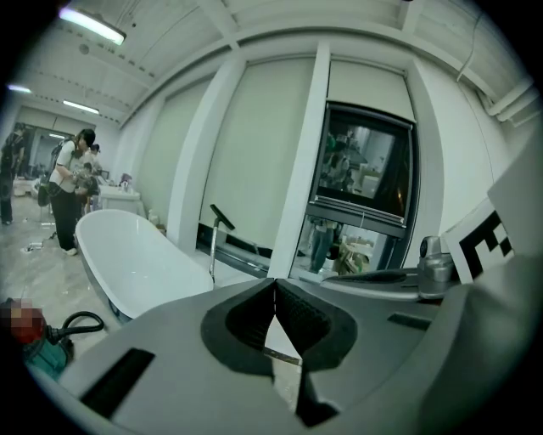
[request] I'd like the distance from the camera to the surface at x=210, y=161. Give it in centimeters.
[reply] Approximately 105.4 cm.
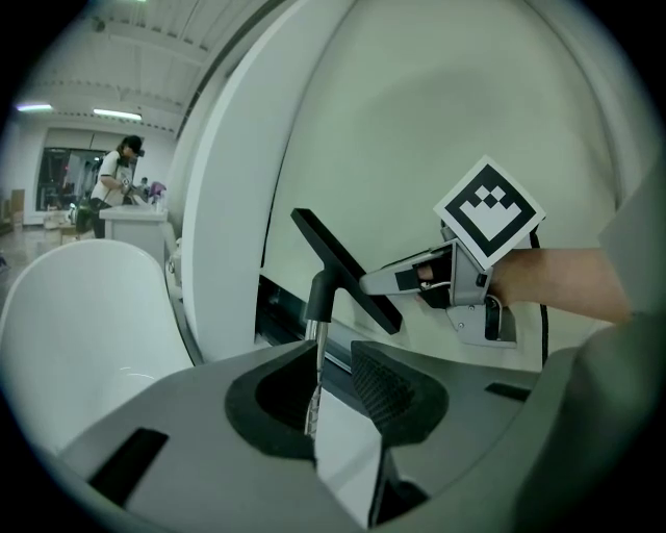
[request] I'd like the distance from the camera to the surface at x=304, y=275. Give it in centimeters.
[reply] Approximately 36.7 cm.
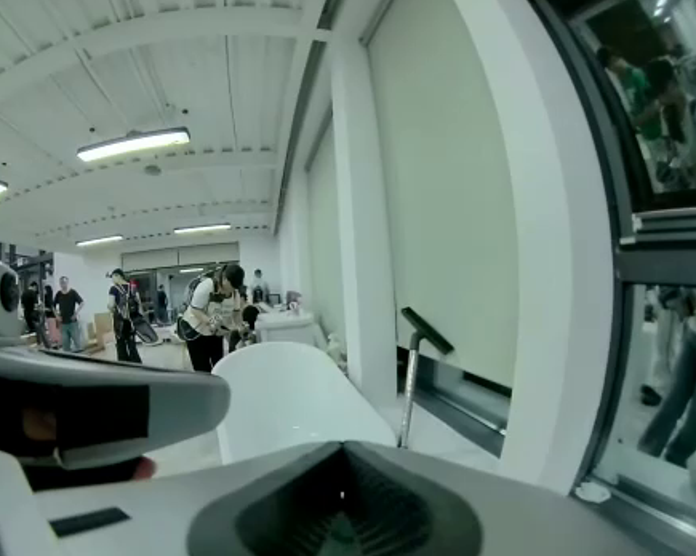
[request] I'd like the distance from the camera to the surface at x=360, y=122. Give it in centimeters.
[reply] Approximately 121.9 cm.
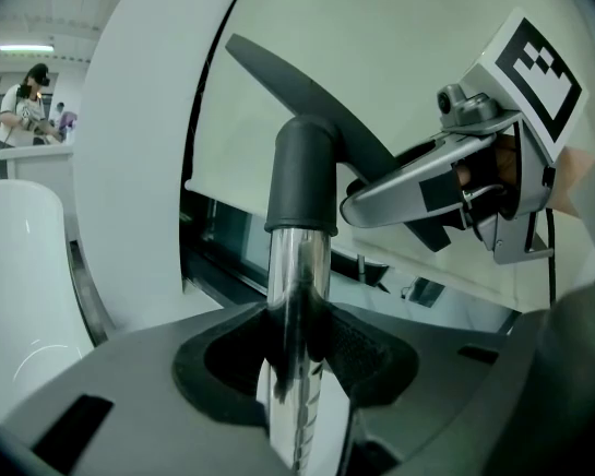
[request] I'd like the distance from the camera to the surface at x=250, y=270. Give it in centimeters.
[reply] Approximately 52.3 cm.
